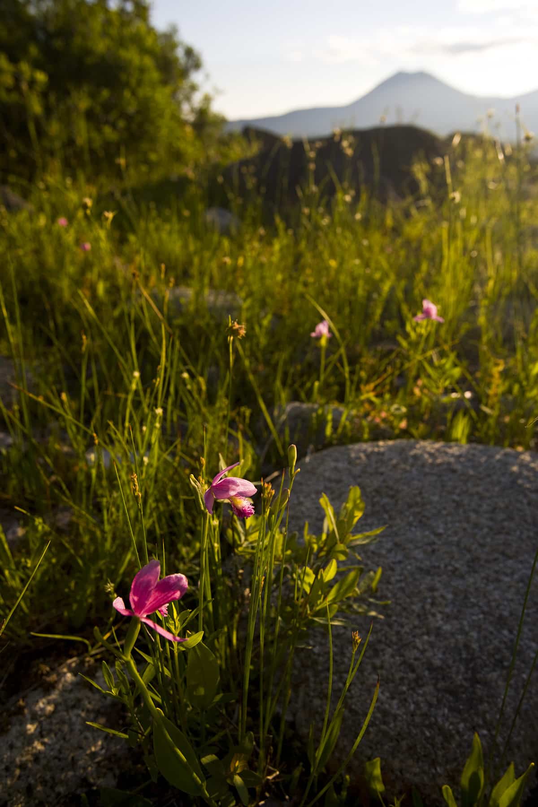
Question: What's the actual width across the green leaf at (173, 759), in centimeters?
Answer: ~2 centimeters

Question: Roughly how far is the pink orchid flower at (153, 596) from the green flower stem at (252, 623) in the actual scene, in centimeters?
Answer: ~7 centimeters

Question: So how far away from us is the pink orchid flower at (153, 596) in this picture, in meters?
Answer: ~0.30 meters

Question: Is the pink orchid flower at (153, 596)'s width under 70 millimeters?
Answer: yes

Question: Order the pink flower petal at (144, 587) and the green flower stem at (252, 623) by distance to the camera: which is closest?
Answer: the pink flower petal

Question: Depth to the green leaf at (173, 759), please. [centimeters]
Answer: ~34 centimeters

